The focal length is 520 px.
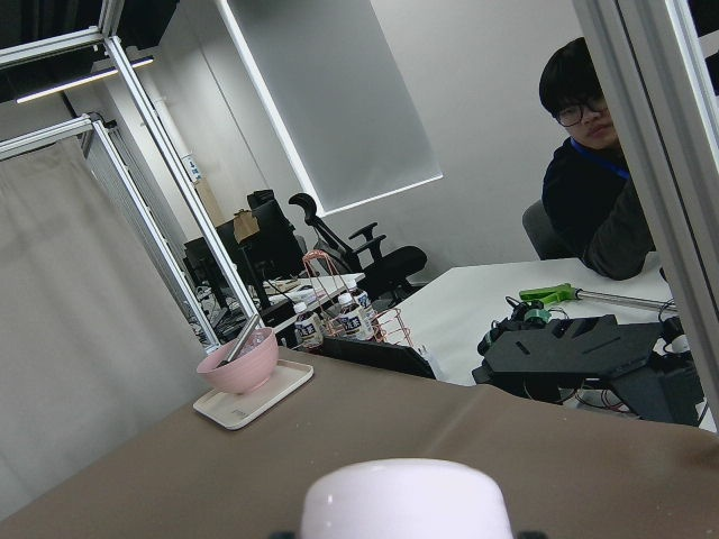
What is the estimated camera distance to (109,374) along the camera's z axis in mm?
1807

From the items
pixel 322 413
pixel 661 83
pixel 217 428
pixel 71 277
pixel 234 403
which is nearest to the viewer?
pixel 661 83

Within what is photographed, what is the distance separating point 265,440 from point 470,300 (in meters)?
0.73

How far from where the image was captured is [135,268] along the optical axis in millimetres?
1878

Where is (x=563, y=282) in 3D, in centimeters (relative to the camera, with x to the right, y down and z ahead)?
(49.4, 3.6, 126.9)

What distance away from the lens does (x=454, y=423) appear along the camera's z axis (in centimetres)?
71.7

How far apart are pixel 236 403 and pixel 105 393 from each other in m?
0.88

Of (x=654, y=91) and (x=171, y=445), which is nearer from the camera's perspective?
(x=654, y=91)

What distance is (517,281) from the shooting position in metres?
1.42

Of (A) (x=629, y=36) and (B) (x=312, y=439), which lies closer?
(A) (x=629, y=36)

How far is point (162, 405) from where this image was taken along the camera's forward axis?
187.6 centimetres

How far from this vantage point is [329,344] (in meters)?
1.19

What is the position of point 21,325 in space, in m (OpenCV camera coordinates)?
(-1.110, 0.188, 1.696)

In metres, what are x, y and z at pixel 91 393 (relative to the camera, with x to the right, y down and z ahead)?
(-0.921, 0.430, 1.774)

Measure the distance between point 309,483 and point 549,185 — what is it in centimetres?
98.7

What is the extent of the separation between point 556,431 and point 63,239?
68.06 inches

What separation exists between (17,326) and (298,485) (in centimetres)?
140.2

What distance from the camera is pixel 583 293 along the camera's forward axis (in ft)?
3.69

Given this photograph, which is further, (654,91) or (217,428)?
(217,428)

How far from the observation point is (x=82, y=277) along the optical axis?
1794mm

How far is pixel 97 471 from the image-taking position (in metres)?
1.17

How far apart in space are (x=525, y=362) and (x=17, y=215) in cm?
170.2

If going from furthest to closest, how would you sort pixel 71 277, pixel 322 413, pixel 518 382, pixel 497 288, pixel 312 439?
pixel 71 277, pixel 497 288, pixel 322 413, pixel 312 439, pixel 518 382
